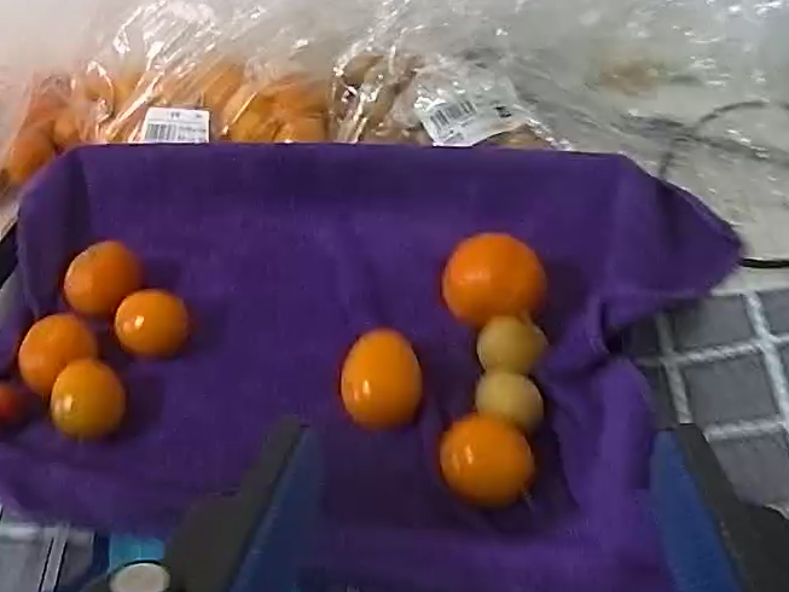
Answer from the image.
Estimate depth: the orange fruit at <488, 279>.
About 29.8 cm.
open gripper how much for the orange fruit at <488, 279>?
About 4.1 cm across.
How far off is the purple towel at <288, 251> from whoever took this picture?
Depth: 36.5 cm.
